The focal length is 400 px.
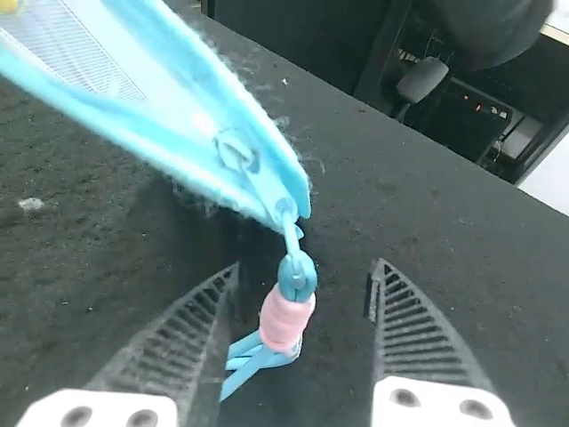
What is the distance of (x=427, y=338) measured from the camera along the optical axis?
9.5 cm

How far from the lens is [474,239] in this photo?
1.035ft

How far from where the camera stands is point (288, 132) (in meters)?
0.343

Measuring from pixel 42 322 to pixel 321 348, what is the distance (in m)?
0.139

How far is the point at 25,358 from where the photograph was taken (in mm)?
178

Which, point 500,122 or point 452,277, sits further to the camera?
point 500,122

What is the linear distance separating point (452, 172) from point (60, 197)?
0.315 m

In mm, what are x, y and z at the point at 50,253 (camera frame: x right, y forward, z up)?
(-128, 213, -21)

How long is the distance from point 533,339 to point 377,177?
0.159 metres

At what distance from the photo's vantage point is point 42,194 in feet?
0.773

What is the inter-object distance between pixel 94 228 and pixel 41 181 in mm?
48

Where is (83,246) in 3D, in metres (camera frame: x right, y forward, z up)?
(-0.114, 0.221, -0.018)

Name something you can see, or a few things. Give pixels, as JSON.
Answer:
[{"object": "pink bead", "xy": [286, 323]}]

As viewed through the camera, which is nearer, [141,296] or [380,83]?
[141,296]

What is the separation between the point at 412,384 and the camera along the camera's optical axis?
0.079 m

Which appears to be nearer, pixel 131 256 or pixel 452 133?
pixel 131 256

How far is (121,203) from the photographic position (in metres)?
0.247

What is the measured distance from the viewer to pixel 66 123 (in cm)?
28.1
